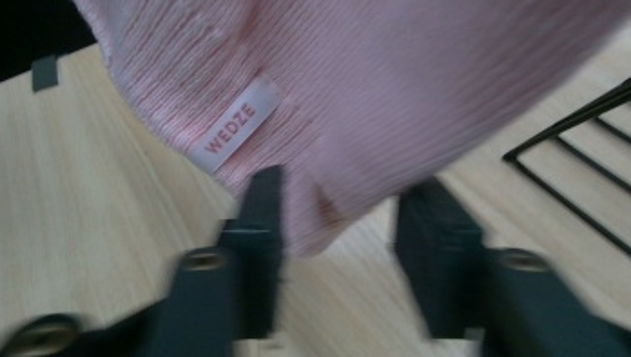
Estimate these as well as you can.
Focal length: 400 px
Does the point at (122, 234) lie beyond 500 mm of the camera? No
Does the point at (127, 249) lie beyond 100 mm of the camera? Yes
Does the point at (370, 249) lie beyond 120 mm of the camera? Yes
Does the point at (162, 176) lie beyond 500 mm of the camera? No
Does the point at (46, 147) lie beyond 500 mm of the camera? No
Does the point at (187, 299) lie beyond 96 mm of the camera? No
